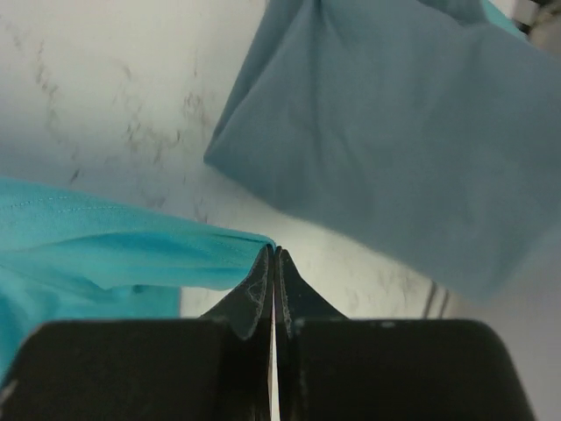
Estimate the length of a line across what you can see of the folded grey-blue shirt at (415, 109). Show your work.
True size ≈ 15.3 cm
Edges: (356, 240), (456, 20)
Size in the image = √((456 - 356)² + (240 - 20)²) = 242 px
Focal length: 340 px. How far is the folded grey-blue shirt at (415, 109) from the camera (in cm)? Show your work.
Depth = focal length × true size / size in the image = 340 × 15.3 / 242 = 21.5 cm
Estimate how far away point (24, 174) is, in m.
0.24
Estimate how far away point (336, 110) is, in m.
0.23
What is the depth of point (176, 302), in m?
0.26
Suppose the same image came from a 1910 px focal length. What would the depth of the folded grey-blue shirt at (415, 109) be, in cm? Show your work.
Depth = focal length × true size / size in the image = 1910 × 15.3 / 242 = 120.8 cm
